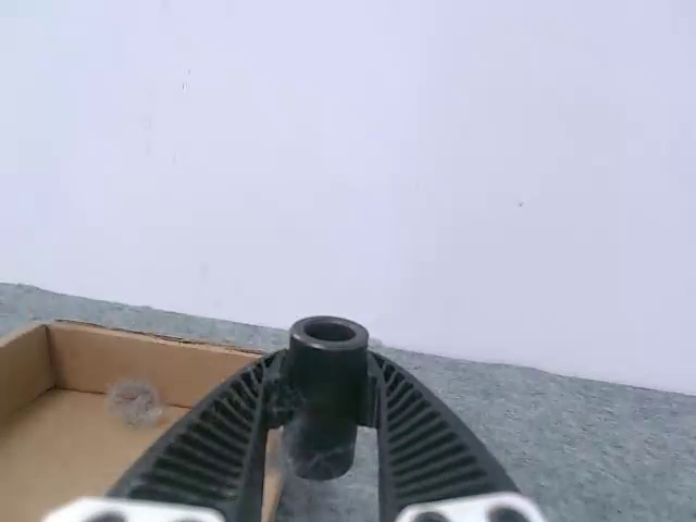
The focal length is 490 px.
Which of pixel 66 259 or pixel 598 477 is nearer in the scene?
pixel 598 477

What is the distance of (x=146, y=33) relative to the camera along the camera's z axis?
0.456m

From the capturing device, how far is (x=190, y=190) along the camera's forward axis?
1.639 ft

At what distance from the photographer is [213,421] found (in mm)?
96

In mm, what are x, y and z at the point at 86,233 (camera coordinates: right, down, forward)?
(-276, -27, 530)

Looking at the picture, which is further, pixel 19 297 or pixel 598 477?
pixel 19 297

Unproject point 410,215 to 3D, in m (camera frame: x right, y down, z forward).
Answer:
(0.064, -0.041, 0.472)

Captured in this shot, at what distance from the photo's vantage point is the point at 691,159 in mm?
420

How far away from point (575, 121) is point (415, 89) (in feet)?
0.460

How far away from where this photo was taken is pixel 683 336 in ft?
1.519

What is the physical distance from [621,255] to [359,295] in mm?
245

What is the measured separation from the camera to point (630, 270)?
451 millimetres

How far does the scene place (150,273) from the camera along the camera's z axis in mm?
532

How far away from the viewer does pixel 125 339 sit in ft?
1.223

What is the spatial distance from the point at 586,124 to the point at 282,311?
1.099ft

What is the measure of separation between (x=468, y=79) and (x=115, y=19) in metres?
0.326

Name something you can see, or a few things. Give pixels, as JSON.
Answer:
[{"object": "sleeve", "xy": [323, 381]}]
